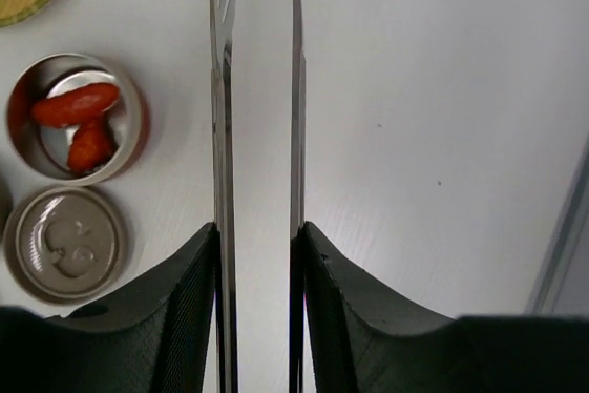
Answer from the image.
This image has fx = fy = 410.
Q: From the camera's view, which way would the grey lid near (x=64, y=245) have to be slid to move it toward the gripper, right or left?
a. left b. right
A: b.
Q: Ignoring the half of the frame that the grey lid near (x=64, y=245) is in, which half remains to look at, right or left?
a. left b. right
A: b.
